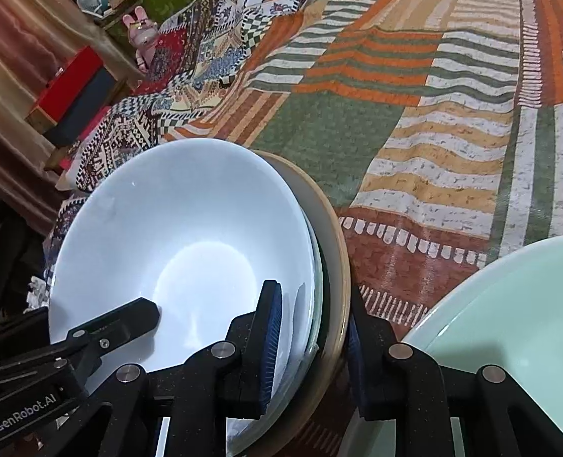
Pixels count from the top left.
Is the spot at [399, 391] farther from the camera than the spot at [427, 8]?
no

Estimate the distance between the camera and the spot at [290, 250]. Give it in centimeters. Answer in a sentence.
The camera is separated from the spot at [290, 250] by 12.2 cm.

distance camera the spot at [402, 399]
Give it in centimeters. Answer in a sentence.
As far as I can tell, the spot at [402, 399] is 6.3 cm from the camera.

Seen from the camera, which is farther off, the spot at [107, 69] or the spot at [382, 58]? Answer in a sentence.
Given the spot at [107, 69] and the spot at [382, 58], the farther one from the lens is the spot at [107, 69].

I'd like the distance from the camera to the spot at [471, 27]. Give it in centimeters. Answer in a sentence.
The distance from the camera to the spot at [471, 27] is 20.9 cm.

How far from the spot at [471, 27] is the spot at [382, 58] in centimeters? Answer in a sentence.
The estimated distance from the spot at [471, 27] to the spot at [382, 58] is 10.2 cm.

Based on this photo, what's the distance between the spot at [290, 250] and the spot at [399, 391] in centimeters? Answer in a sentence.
As the crow flies, the spot at [290, 250] to the spot at [399, 391] is 7.0 cm.

